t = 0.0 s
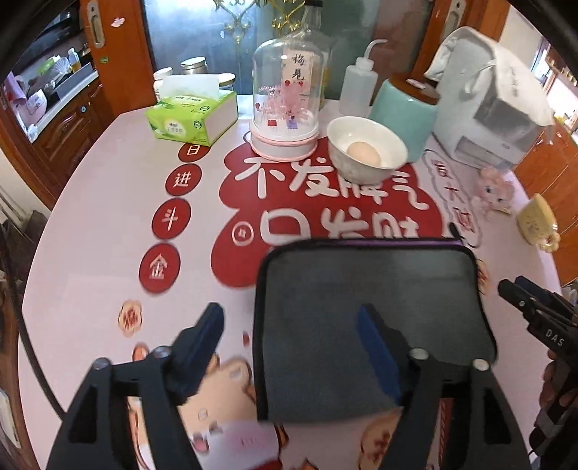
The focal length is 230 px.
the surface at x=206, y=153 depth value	13 inches.
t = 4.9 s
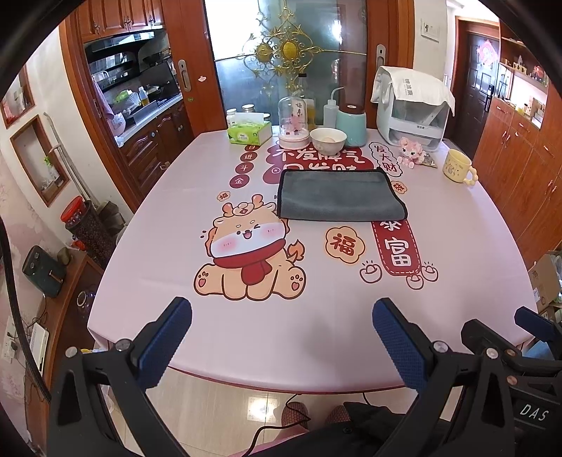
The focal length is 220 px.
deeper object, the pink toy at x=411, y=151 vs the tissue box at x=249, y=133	The tissue box.
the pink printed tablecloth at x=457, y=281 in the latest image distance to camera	13 inches.
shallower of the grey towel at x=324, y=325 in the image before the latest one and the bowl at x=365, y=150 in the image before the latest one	The grey towel.
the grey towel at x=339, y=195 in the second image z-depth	19 inches.
